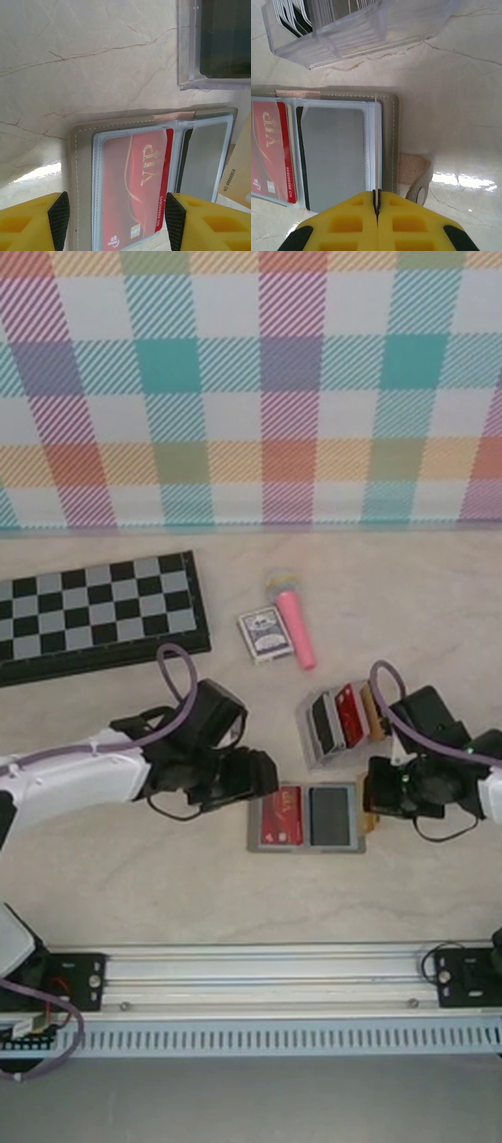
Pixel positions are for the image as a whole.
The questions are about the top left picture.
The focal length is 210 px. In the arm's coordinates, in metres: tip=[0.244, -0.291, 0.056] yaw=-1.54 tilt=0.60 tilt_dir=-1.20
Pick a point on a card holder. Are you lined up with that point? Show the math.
Card holder: pixel (84, 157)
Spot straight below the gripper: (89, 177)
Error right in the image ≈ -0.003 m
Error up in the image ≈ 0.013 m
Image right, in the arm's axes = (cos(yaw), sin(yaw)) = (cos(-1.54), sin(-1.54)) = (0.031, -1.000)
Image up, in the arm's axes = (-sin(yaw), cos(yaw)) = (1.000, 0.031)
Move = error right × image right + error up × image up = -0.003 × (0.031, -1.000) + 0.013 × (1.000, 0.031) = (0.013, 0.003) m
Goal = tip + move = (0.244, -0.291) + (0.013, 0.003) = (0.257, -0.288) m
Length of the move = √(0.013² + 0.003²) = 0.013 m
Lined up (within 0.02 m)? 0.013 < 0.02, so yes
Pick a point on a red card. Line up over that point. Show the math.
Red card: pixel (134, 188)
Spot straight below the gripper: (89, 177)
Error right in the image ≈ 0.031 m
Error up in the image ≈ -0.018 m
Image right, in the arm's axes = (cos(yaw), sin(yaw)) = (cos(-1.54), sin(-1.54)) = (0.031, -1.000)
Image up, in the arm's axes = (-sin(yaw), cos(yaw)) = (1.000, 0.031)
Move = error right × image right + error up × image up = 0.031 × (0.031, -1.000) + (-0.018) × (1.000, 0.031) = (-0.017, -0.032) m
Goal = tip + move = (0.244, -0.291) + (-0.017, -0.032) = (0.227, -0.323) m
Length of the move = √((-0.017)² + (-0.032)²) = 0.036 m
Lined up before the move (within 0.02 m)? 0.036 ≥ 0.02, so no
